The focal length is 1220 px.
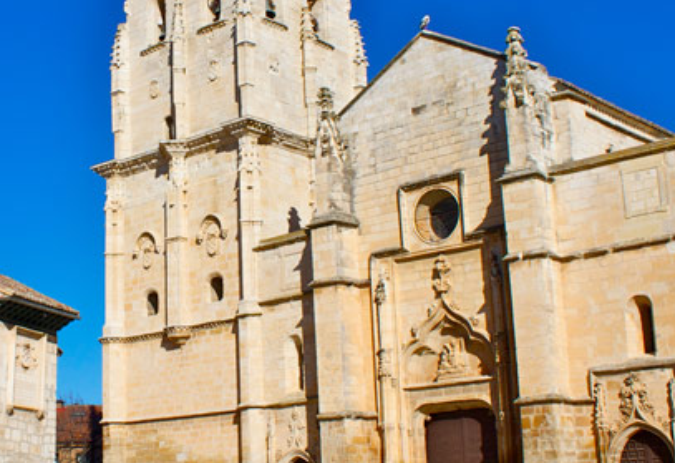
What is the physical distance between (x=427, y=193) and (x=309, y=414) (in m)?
6.66

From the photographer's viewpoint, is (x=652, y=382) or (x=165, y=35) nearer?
(x=652, y=382)

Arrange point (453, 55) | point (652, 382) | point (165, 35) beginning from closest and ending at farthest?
point (652, 382)
point (453, 55)
point (165, 35)

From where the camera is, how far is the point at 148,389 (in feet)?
120

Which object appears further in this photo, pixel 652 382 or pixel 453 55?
pixel 453 55

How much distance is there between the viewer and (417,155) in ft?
104

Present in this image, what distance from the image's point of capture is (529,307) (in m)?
27.7

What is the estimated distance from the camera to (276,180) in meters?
36.3

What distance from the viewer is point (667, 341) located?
26.7m

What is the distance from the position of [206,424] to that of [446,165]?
34.3ft

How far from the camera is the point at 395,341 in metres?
31.1

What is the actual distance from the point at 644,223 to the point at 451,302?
5261 millimetres

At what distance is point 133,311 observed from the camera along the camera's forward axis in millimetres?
37390

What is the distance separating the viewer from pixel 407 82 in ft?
106

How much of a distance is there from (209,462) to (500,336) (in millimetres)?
10067

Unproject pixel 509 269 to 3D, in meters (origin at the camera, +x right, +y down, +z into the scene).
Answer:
(3.92, 0.86, 28.20)

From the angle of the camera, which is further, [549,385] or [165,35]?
[165,35]

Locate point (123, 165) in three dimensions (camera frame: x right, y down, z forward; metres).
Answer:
(-6.80, -2.11, 38.34)

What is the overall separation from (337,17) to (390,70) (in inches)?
352

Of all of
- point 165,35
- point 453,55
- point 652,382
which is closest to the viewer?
point 652,382

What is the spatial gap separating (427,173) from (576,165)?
4402 mm

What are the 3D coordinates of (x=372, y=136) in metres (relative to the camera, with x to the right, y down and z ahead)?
(0.93, -2.53, 32.58)

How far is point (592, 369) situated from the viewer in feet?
89.8
